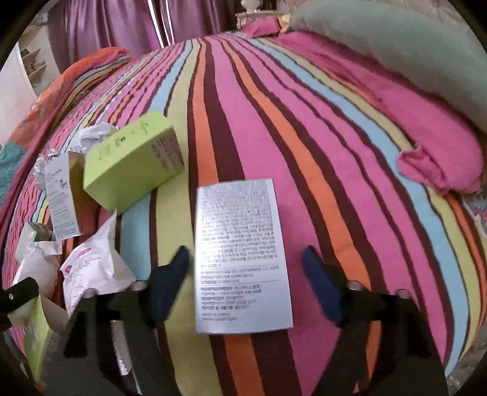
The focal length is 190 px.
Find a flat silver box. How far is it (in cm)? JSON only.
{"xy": [240, 250], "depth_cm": 9.3}
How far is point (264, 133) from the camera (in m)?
0.184
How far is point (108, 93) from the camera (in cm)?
39.6
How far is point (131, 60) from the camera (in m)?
0.849
